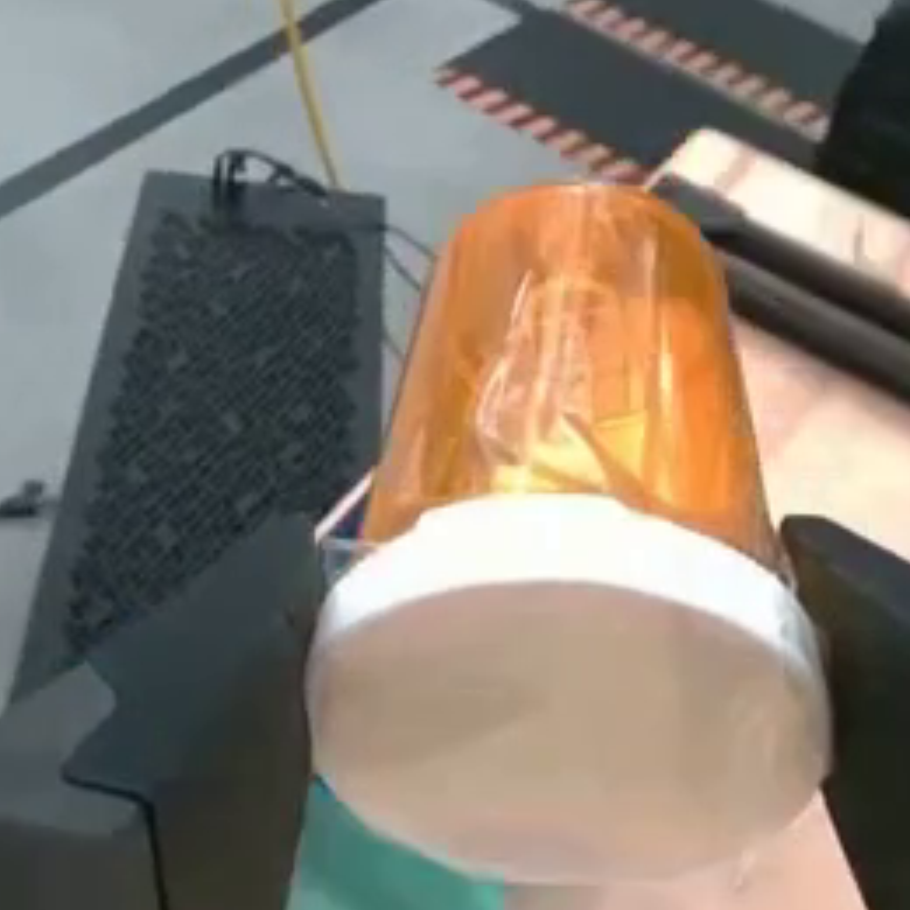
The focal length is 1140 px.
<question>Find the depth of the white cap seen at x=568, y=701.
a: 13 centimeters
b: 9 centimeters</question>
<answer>b</answer>
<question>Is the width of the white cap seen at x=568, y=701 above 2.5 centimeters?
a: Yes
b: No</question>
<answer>a</answer>
